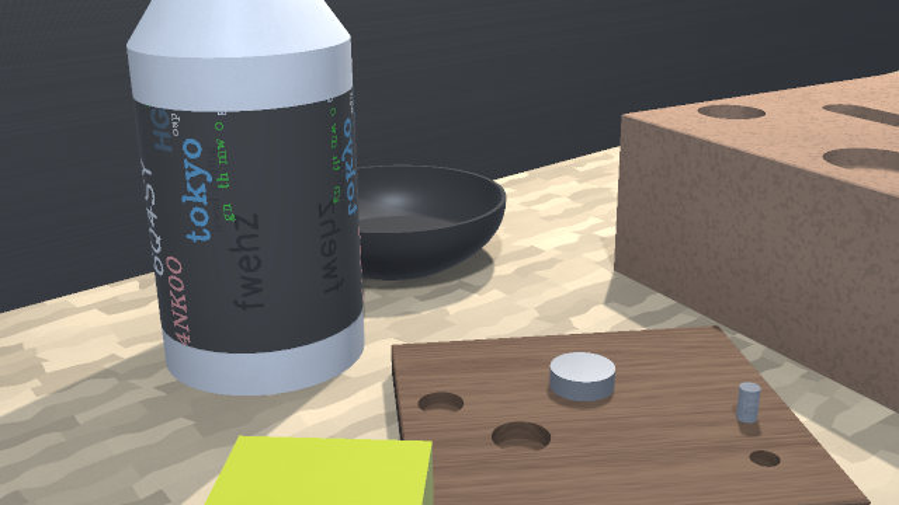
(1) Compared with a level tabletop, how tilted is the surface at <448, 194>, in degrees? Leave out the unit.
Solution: 64
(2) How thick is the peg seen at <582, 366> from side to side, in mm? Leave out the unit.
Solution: 19
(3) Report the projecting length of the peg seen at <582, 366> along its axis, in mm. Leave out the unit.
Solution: 6
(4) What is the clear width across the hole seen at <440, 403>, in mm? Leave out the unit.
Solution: 13
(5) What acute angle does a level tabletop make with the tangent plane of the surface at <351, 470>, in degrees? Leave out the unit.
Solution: 0
